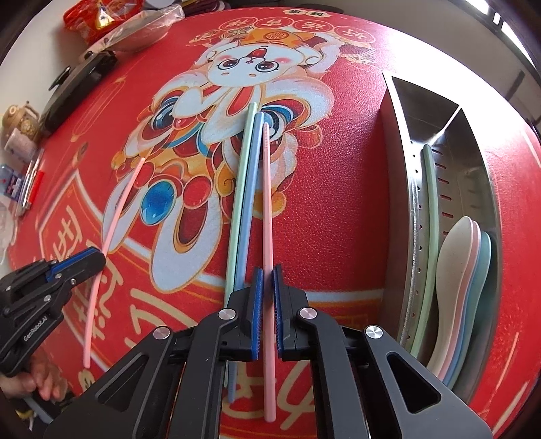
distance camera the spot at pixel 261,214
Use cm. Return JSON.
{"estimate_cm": 14.0}
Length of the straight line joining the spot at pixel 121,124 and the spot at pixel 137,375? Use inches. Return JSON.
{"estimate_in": 10.8}
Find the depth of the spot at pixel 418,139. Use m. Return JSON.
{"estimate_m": 0.144}
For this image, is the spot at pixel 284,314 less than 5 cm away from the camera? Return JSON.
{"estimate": false}
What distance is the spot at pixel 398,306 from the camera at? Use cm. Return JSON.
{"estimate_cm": 8.5}
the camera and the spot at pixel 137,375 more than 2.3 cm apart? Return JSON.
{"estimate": true}
